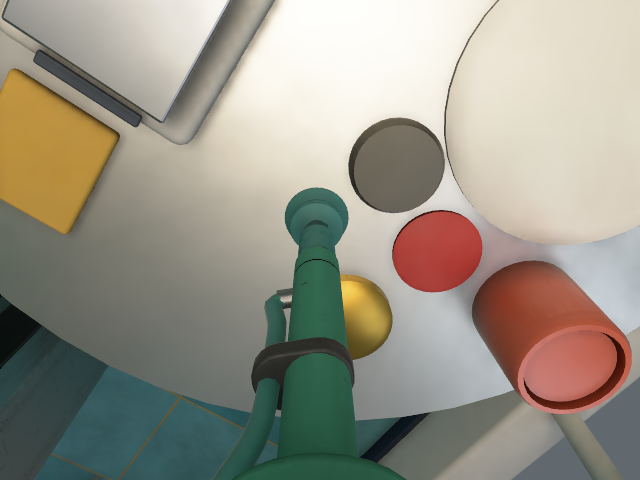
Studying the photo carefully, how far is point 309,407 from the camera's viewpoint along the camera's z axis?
3.93 inches

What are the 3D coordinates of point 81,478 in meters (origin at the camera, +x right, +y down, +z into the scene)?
(-0.882, 0.882, 1.658)

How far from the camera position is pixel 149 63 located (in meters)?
0.332

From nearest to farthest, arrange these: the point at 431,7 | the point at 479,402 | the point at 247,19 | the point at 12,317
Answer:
the point at 247,19 → the point at 431,7 → the point at 12,317 → the point at 479,402

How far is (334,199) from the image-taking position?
8.85 inches

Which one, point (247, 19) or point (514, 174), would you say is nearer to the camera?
point (247, 19)

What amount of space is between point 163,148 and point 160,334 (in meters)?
0.209

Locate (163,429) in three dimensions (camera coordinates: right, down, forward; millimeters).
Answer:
(-545, 660, 1562)

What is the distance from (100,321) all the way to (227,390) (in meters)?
0.162

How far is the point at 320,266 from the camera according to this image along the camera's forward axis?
0.532 feet

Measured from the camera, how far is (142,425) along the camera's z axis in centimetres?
155.4

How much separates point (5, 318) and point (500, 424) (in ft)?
3.857

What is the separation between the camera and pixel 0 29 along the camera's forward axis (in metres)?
0.373

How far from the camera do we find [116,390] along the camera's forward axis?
4.894 feet

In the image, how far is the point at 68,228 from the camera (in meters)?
0.433

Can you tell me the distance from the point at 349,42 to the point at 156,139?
19.2cm

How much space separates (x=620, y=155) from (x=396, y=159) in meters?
0.200

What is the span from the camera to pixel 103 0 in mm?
316

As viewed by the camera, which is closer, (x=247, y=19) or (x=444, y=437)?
(x=247, y=19)

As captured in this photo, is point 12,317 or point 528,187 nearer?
point 528,187

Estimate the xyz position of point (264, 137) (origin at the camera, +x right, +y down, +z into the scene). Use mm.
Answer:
(-51, -94, 409)

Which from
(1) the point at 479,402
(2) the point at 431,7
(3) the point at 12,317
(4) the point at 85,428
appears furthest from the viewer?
(4) the point at 85,428

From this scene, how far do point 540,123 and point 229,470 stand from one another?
0.391 metres
